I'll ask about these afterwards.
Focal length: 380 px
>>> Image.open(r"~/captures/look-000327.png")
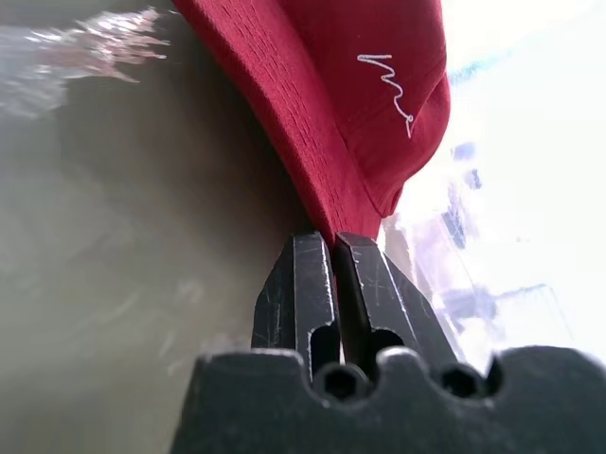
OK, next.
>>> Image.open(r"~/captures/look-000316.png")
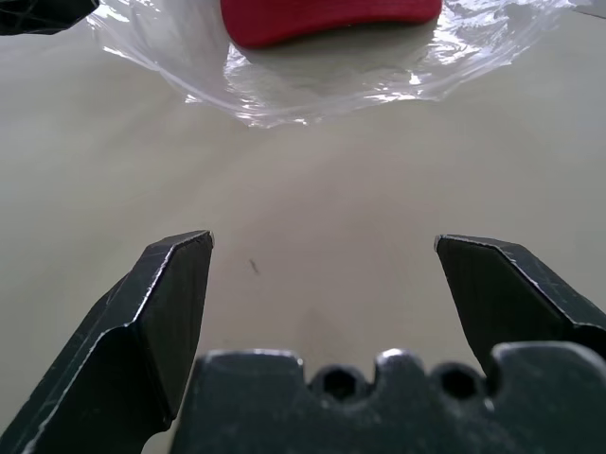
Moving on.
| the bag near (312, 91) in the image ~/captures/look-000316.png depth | 24.1 centimeters |
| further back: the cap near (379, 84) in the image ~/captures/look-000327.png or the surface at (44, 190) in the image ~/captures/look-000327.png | the cap near (379, 84) in the image ~/captures/look-000327.png |
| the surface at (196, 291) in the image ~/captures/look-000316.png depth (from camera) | 8.5 centimeters |
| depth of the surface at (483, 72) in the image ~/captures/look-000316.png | 22.3 centimeters |
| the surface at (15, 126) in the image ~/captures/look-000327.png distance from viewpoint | 8.7 centimeters |
